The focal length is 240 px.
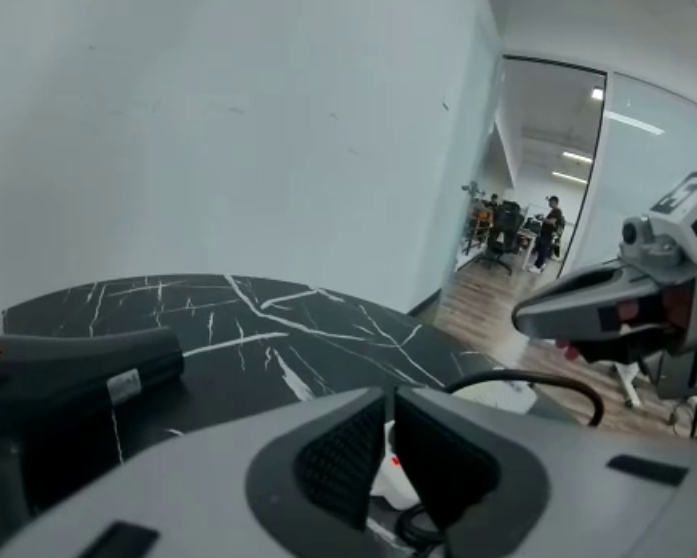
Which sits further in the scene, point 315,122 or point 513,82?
point 513,82

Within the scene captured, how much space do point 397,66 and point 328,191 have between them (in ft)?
1.73

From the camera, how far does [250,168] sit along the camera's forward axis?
1.546 ft

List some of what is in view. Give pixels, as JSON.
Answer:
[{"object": "dryer", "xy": [35, 392]}]

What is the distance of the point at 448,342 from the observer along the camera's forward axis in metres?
0.31

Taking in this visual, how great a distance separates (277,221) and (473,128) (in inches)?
61.81

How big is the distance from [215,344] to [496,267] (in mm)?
4019

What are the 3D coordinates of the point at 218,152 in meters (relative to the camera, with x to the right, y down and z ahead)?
(-0.251, -0.233, 0.407)

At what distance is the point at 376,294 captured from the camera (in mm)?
1117

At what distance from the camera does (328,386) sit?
0.22m

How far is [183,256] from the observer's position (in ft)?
1.37

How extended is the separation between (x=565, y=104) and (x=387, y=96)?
2816 mm

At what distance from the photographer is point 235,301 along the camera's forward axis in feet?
1.10

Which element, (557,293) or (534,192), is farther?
(534,192)

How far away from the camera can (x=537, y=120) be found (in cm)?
222.3

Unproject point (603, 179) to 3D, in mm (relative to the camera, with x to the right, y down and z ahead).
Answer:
(1870, -756, 1122)

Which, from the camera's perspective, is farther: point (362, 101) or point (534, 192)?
point (534, 192)

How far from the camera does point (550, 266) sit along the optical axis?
3015mm
